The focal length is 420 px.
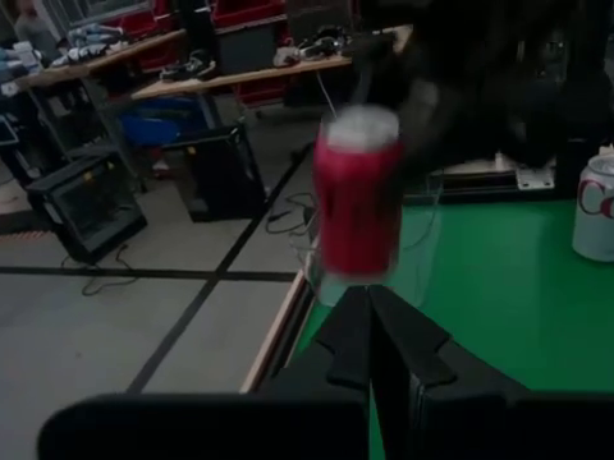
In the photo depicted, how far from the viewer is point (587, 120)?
524 mm

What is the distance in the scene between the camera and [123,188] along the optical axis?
2.839m

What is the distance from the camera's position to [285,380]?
6.0 cm

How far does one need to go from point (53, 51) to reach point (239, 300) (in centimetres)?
305.3

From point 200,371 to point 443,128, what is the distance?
165.3cm

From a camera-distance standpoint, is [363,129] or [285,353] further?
[285,353]

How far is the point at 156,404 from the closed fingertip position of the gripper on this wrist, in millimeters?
79

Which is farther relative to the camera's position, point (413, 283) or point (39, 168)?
point (39, 168)

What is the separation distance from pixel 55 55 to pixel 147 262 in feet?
7.300

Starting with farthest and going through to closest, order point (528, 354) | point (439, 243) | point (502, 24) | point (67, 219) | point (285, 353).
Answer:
point (67, 219) > point (439, 243) > point (285, 353) > point (528, 354) > point (502, 24)

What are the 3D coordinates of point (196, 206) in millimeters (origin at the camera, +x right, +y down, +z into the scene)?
(-727, -156, 2766)

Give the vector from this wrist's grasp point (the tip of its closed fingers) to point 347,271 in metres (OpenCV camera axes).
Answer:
(0.015, 0.010, 0.193)

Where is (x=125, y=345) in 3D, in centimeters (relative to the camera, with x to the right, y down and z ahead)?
(-83.6, 53.6, 193.8)

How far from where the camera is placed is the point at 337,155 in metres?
0.274

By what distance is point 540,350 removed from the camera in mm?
417

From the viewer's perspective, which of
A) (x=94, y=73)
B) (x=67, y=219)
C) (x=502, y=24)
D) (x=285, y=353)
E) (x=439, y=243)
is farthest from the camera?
(x=94, y=73)

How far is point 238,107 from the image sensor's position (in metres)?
3.911

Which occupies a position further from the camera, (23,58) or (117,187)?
(23,58)

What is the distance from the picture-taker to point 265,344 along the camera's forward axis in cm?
51.0

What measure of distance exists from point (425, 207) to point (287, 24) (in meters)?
2.792

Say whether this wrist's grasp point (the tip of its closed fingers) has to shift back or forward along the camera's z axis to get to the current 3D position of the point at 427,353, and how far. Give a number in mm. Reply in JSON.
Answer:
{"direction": "back", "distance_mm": 42}

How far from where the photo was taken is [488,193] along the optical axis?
2.162ft

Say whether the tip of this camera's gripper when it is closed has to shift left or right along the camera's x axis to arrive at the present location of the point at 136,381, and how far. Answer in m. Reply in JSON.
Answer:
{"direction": "left", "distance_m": 0.723}

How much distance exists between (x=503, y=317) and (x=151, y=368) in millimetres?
1648

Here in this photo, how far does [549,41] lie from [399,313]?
0.944 feet

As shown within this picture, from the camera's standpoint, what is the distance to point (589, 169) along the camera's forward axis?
0.469 m

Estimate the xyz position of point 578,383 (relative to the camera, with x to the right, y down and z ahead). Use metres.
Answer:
(0.259, 0.147, 0.379)
